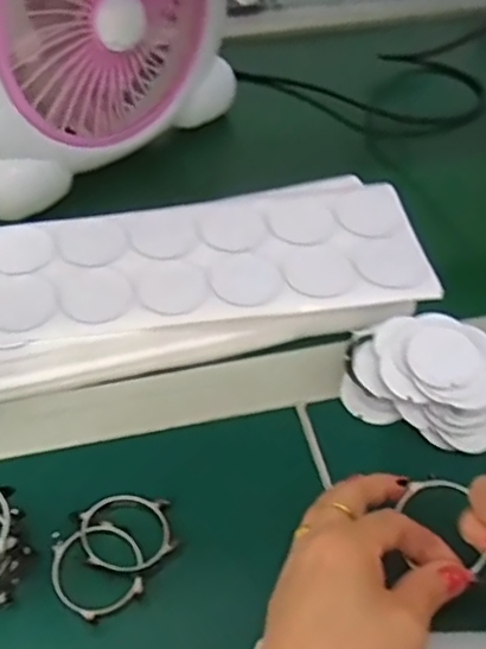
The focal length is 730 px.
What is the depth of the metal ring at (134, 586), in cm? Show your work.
Edge pixels: (52, 546), (129, 602)
True span ≈ 4.8 cm
Apparent span = sqrt((129 - 52)^2 + (602 - 546)^2) = 95 px
Depth = focal length * true span / apparent span = 730 * 4.8 / 95 = 36.9 cm
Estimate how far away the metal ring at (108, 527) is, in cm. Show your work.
Edge pixels: (80, 541), (177, 541)
True span ≈ 5.1 cm
Apparent span = 177 - 80 = 97 px
Depth = focal length * true span / apparent span = 730 * 5.1 / 97 = 38.4 cm
